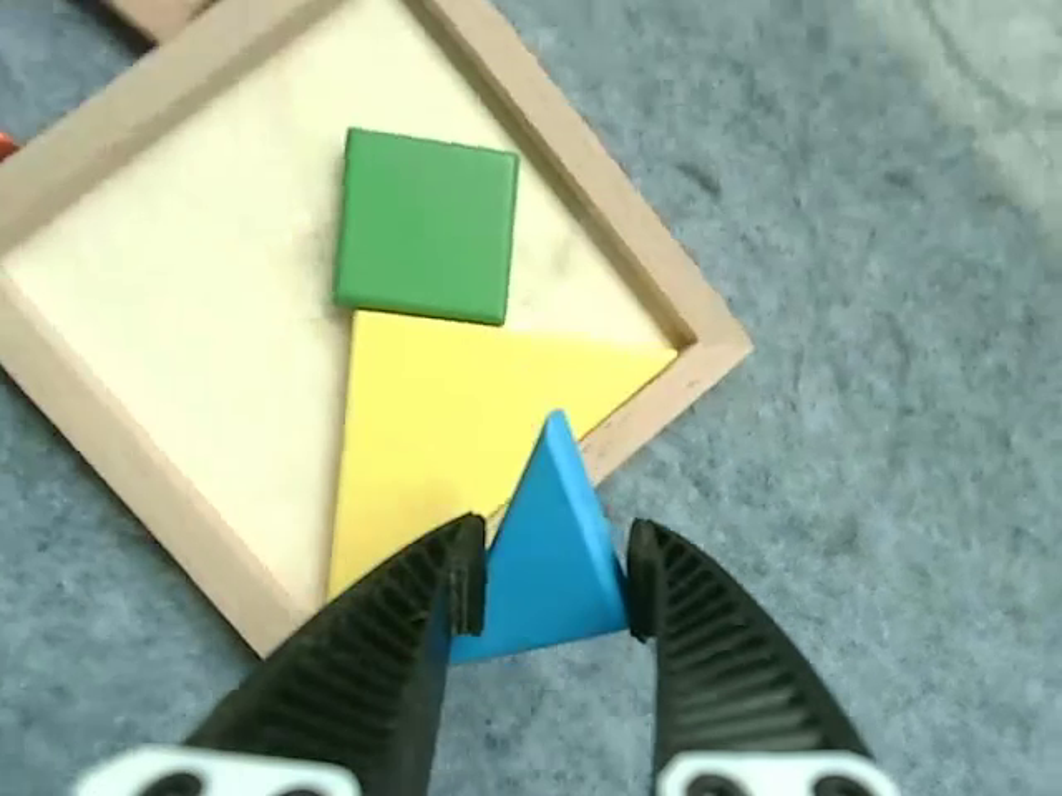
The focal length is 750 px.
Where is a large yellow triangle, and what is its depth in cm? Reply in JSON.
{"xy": [433, 433], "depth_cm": 15.3}
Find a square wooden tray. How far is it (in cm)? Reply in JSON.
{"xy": [697, 339], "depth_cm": 16.3}
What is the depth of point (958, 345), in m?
0.18
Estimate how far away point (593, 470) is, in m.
0.16
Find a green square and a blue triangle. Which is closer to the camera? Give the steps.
Green square: pixel (427, 226), depth ≈ 15.2 cm
Blue triangle: pixel (551, 579), depth ≈ 11.8 cm
Depths: 11.8 < 15.2
Closer to the camera: blue triangle
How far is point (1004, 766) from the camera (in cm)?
18.3
